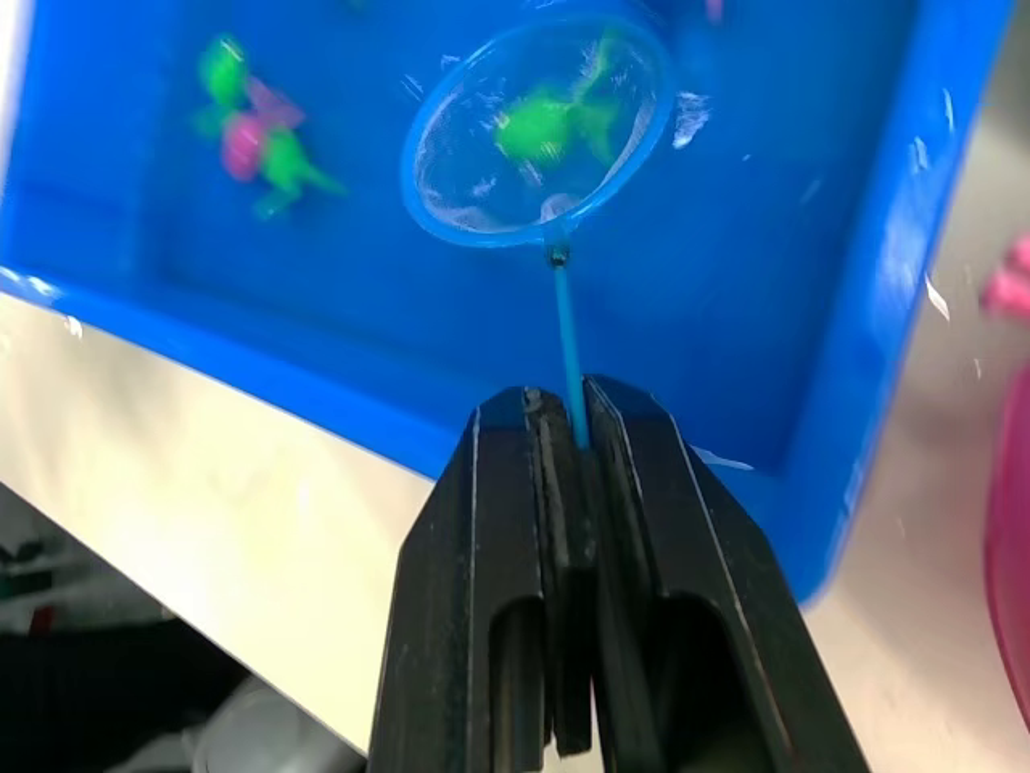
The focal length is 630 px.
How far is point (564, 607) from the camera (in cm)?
6.1
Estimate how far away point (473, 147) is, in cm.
16.9
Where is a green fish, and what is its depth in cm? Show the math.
Pixel: (287, 169)
Endpoints: (278, 129), (300, 197)
Size in pixels = √((300 − 278)² + (197 − 129)²) = 71 px
Real size ≈ 2.5 cm
Depth = focal length × real size ÷ size in pixels = 630 × 2.5 ÷ 71 = 22.2 cm
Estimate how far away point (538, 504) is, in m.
0.07
